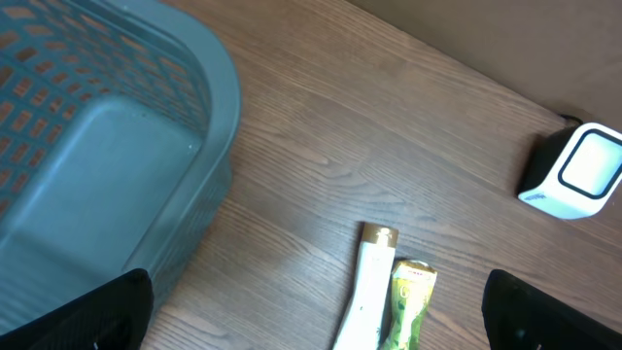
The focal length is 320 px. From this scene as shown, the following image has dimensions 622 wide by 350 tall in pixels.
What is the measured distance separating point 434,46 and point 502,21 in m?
0.11

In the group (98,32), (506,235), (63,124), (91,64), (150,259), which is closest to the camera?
(150,259)

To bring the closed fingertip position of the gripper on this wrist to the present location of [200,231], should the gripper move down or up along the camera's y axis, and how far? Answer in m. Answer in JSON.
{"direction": "down", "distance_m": 0.037}

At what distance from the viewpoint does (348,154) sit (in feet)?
1.58

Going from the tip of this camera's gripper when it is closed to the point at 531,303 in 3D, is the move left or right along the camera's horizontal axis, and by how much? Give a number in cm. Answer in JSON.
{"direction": "right", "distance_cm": 5.1}

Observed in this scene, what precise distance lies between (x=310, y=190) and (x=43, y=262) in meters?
0.37

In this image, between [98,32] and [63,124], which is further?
[63,124]

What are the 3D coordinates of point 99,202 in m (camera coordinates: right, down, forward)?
(-0.295, 0.036, 0.433)

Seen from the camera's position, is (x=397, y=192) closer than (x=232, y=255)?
No

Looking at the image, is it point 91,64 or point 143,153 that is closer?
point 91,64

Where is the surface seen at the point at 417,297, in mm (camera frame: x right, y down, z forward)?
(137, 159, 412)

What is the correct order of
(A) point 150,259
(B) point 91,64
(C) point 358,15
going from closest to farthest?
(A) point 150,259 < (B) point 91,64 < (C) point 358,15

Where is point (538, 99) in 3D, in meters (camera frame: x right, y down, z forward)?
(0.368, -0.125, 0.508)

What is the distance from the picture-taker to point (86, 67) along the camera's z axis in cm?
37.8

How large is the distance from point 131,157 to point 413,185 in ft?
1.35

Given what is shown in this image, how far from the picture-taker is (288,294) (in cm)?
44.3

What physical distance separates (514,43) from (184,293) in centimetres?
58.0

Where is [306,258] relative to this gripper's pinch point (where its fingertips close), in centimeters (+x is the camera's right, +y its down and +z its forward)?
(-0.8, 8.3, 35.7)

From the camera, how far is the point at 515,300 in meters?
0.08

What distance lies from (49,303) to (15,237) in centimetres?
10.1

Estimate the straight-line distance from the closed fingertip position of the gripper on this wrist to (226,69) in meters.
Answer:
0.15

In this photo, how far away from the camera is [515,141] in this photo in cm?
50.2

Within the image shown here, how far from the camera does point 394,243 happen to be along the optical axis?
43.4cm

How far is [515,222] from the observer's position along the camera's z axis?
483 mm

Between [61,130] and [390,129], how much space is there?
1.525ft

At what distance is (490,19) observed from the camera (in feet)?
1.41

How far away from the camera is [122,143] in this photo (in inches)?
17.54
